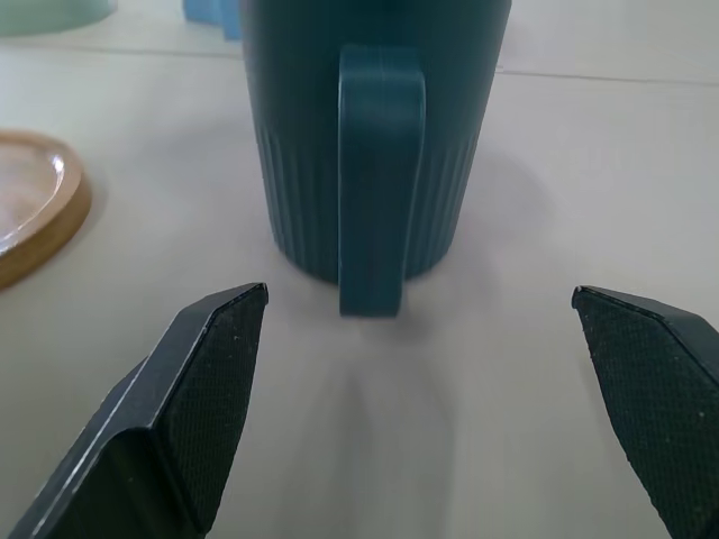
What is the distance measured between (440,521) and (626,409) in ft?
0.167

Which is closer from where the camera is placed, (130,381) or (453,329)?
(130,381)

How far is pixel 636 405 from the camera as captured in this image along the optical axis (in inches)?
3.08

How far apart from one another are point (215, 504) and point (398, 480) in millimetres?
56

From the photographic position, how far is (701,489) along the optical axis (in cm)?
6.4

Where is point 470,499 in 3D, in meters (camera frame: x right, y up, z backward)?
(0.028, -0.056, -0.107)

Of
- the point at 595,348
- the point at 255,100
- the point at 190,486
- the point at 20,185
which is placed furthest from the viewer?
the point at 20,185

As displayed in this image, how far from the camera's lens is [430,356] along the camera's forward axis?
13.6cm

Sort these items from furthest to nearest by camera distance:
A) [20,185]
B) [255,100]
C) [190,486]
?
[20,185] → [255,100] → [190,486]

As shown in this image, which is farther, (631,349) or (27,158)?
(27,158)

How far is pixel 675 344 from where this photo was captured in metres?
0.069

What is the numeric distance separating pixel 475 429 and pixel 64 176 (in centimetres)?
19.1

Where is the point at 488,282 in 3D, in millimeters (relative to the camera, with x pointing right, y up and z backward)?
(48, -5, -158)

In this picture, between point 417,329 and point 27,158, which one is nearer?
point 417,329

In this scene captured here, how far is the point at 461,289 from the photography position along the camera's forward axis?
0.511 feet

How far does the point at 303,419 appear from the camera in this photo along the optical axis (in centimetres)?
12.0

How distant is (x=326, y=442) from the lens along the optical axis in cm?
11.6

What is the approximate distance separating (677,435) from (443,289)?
9.2 cm

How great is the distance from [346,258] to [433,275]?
0.059 meters

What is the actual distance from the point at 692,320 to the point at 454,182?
0.080 metres

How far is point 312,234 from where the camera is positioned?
14.4 centimetres

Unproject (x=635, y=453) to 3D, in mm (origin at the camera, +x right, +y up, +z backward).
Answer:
(50, -33, -78)

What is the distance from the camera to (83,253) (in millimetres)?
171
